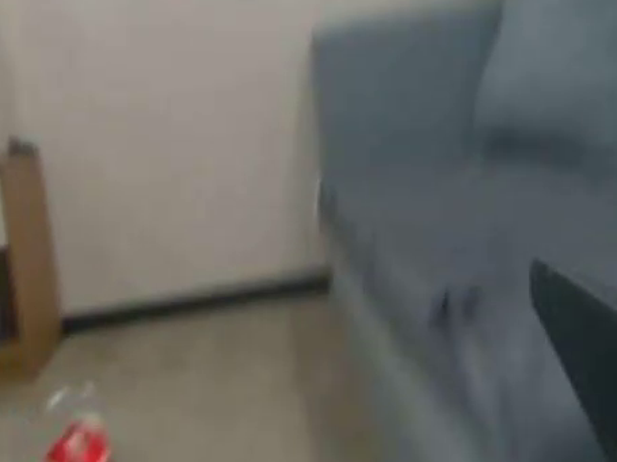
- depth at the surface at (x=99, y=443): 118 centimeters
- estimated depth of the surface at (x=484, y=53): 179 centimeters
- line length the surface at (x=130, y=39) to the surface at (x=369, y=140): 72 centimeters
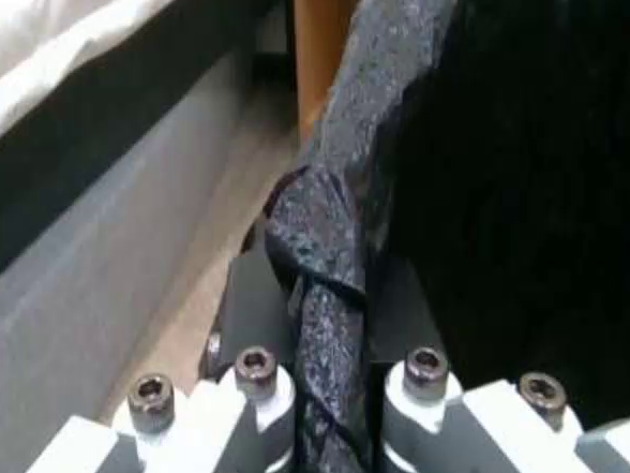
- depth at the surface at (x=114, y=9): 51 centimeters
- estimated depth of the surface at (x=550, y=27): 15 centimeters
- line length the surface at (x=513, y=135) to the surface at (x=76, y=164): 50 centimeters
